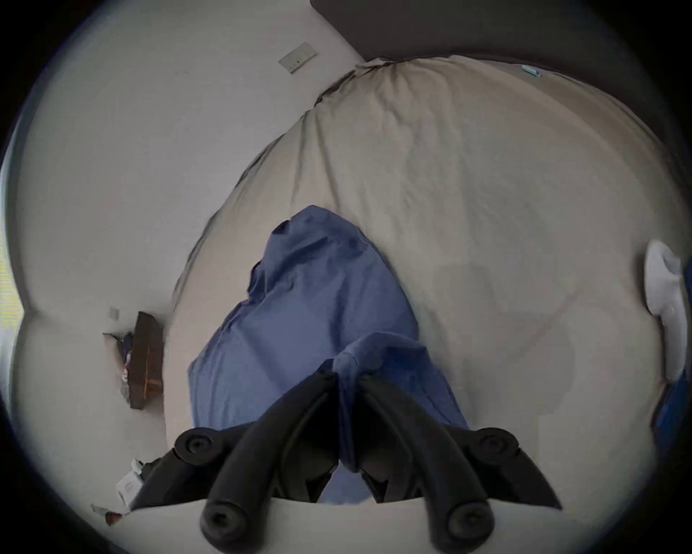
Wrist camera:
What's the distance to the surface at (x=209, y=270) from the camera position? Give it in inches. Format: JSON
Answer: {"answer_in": 25.2}
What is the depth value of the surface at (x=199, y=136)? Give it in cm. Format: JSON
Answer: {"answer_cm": 65.0}
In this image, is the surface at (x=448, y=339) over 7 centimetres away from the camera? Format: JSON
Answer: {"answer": true}
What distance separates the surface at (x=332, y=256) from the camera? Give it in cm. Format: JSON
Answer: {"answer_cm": 26.4}
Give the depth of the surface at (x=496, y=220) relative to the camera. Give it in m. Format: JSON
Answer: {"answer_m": 0.167}
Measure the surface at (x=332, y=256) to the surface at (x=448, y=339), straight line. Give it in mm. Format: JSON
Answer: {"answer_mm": 169}
